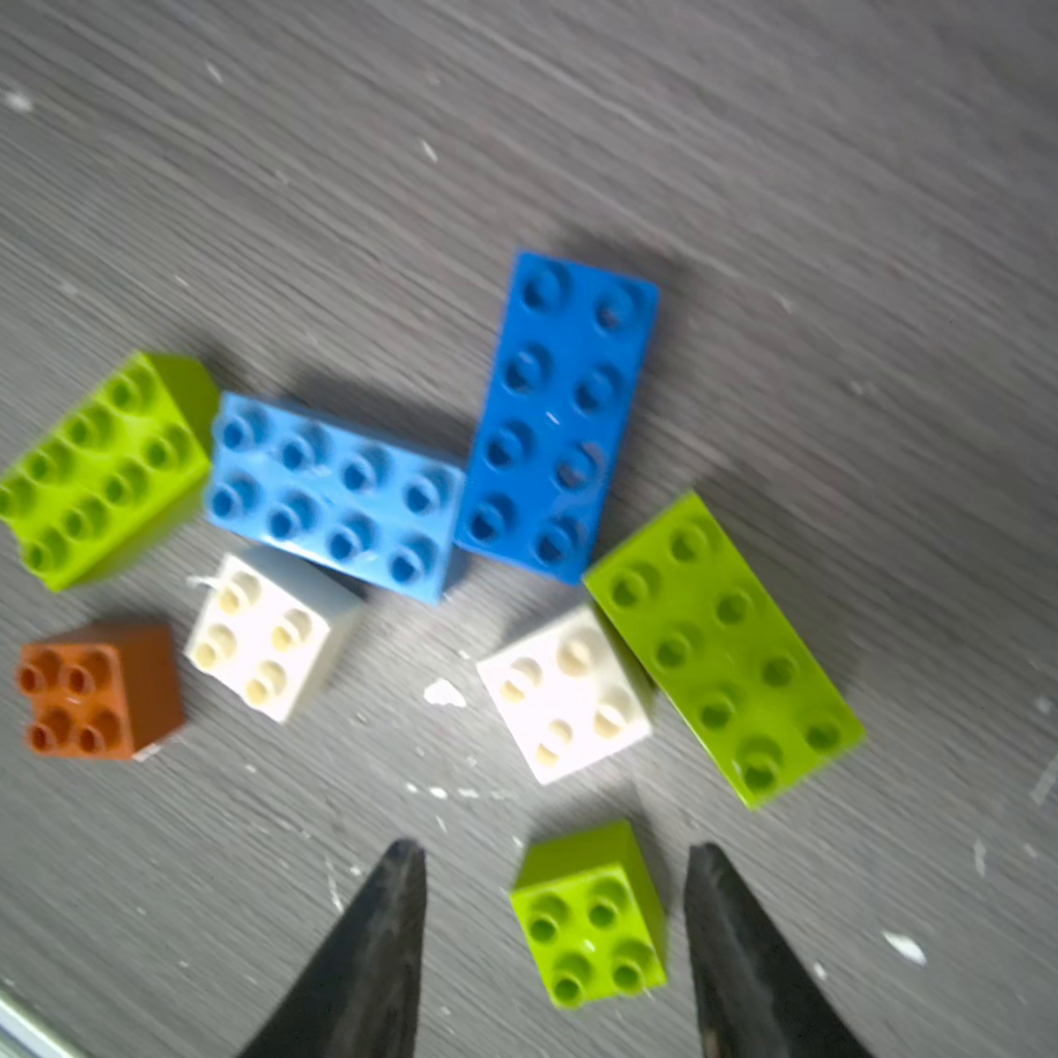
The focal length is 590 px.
In a list sorted by increasing x-coordinate, would an object exactly at the image centre come after or before the orange square brick at (98, 692)?
After.
Imagine wiping the image blank with a sideways stroke beginning at the right border. Does the orange square brick at (98, 692) vanish ahead of the centre point?
No.
A tight bounding box around the white square brick at (563, 692) must grow to also include the lime oblong brick at (724, 651). Which side edge has to be pushed outward, the right or left one?
Right.
If the wrist rolled 180 degrees so the camera is upside down, would the lime oblong brick at (724, 651) show up to the left or right of the white square brick at (563, 692)?
Left.
Using the usual image convention with the origin at the top-left corner, which has a greater row index: the dark blue oblong brick at (558, 417) or the small lime square brick at (591, 924)?
The small lime square brick.
